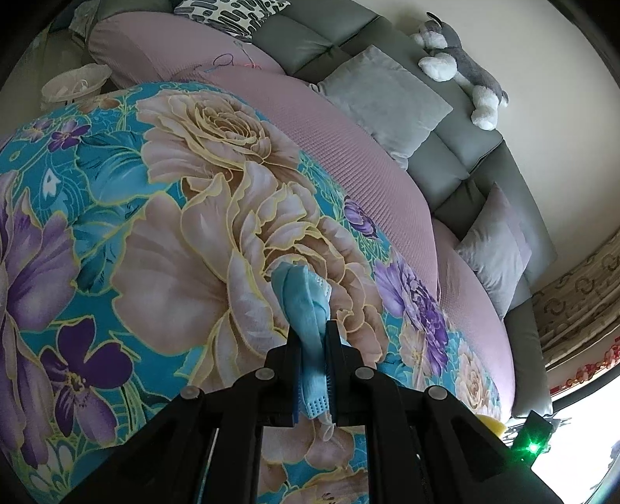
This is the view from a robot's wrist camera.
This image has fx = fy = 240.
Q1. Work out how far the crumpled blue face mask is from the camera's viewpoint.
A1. The depth is 10.1cm.

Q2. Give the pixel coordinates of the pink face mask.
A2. I don't see the pink face mask anywhere in the frame.

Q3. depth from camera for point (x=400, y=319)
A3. Roughly 28.0cm from the viewpoint.

